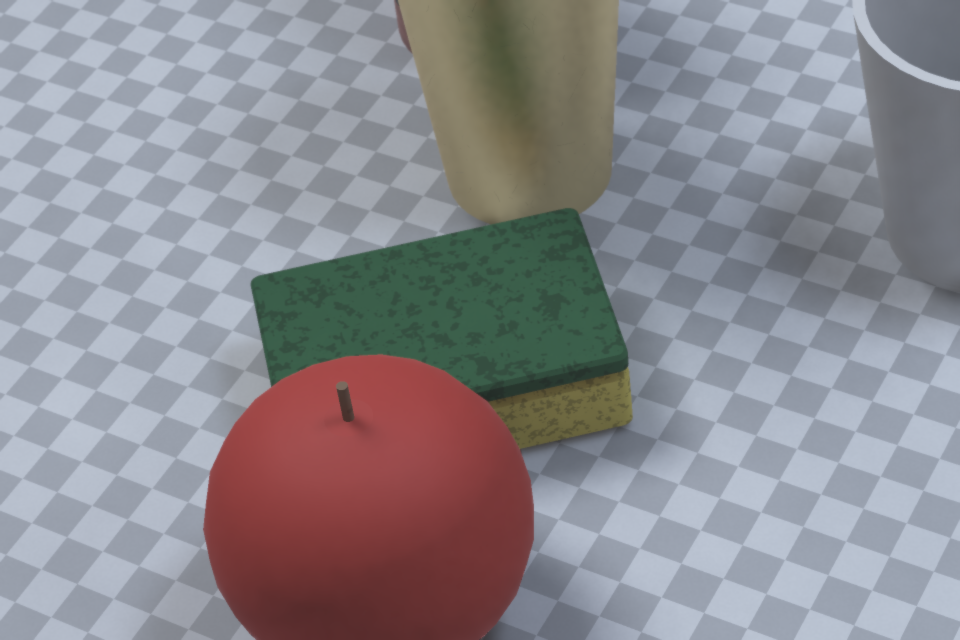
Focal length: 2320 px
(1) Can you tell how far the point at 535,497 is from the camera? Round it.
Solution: 0.56 m.
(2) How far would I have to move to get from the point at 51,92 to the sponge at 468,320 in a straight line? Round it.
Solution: 0.18 m.
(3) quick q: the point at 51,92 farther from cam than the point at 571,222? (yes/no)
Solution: Yes.
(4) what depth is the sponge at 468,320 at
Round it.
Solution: 0.57 m.
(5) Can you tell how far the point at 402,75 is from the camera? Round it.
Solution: 0.68 m.
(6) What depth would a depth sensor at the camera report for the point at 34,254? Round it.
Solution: 0.64 m.
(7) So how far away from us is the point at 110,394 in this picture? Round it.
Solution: 0.60 m.
